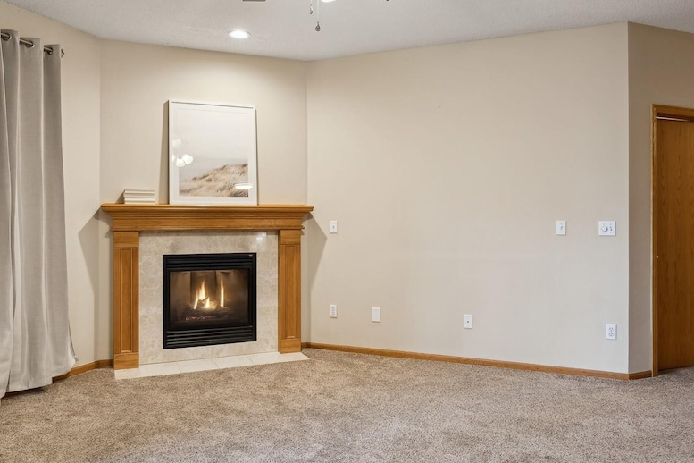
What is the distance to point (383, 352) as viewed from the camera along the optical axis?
5.03 meters

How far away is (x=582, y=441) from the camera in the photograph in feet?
10.4

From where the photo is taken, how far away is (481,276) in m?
4.78

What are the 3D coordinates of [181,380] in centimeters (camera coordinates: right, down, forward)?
(-118, 106, 423)

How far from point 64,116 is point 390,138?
8.31 feet

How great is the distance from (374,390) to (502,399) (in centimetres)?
82

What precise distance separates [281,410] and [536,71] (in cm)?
309

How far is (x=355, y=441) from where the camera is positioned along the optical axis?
3.11 meters

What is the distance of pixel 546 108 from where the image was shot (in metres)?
4.56

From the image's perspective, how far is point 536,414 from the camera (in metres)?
3.59

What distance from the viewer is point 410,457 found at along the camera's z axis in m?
2.92

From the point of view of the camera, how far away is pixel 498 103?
4.69 m

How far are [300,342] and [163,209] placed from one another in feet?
5.34

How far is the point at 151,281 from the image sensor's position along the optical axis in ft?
15.3

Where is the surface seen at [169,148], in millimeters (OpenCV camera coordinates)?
(-1435, -667, 4752)

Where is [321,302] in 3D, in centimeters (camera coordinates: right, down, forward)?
(-22, 62, 525)

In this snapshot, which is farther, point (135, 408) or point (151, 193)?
point (151, 193)

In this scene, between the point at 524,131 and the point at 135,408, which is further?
the point at 524,131

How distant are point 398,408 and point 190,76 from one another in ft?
10.1

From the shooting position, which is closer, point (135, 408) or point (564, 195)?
point (135, 408)

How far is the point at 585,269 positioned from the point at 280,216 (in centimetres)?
241
